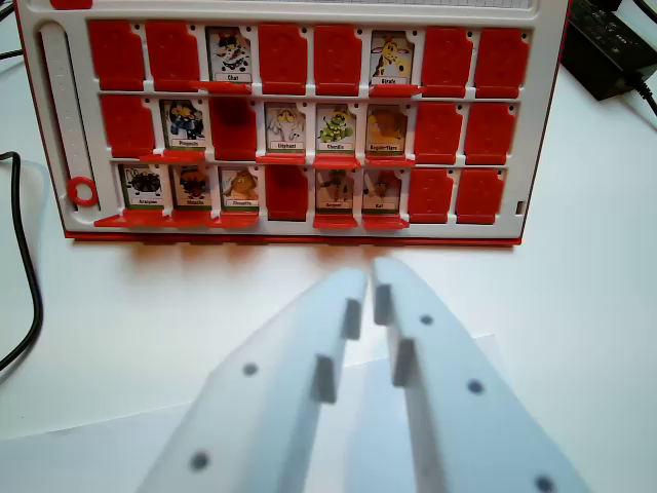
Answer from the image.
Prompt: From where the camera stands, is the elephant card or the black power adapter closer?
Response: The elephant card.

